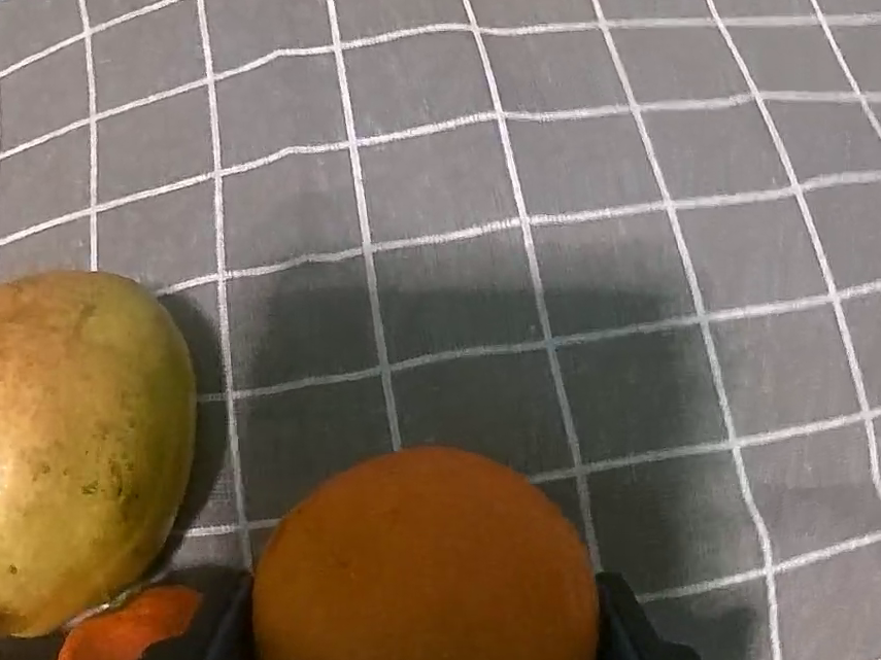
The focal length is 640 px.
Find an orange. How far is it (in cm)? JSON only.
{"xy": [427, 593], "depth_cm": 8.9}
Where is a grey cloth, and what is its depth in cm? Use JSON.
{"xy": [679, 203], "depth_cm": 15.1}
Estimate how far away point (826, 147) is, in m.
0.145
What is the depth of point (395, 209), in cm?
15.7
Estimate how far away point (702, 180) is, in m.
0.151
